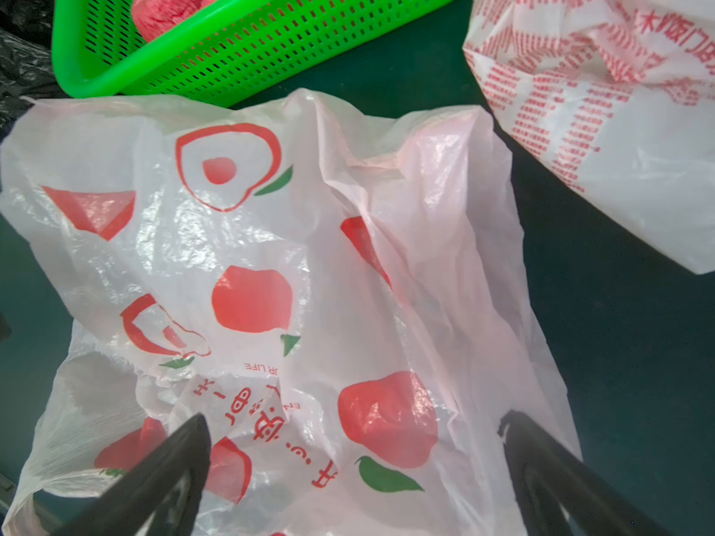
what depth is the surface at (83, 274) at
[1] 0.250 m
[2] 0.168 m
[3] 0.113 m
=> [2] 0.168 m
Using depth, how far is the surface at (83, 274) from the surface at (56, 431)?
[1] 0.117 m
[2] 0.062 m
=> [1] 0.117 m
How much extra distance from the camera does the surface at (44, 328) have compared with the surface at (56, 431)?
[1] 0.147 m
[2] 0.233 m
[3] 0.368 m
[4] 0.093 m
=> [1] 0.147 m
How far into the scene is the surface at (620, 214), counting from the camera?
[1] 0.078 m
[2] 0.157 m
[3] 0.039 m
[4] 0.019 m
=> [2] 0.157 m
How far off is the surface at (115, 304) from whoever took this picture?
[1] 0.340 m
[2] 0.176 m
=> [2] 0.176 m
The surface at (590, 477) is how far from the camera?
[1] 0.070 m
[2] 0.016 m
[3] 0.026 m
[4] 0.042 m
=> [1] 0.070 m
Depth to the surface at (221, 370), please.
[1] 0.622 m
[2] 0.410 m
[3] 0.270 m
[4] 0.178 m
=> [4] 0.178 m
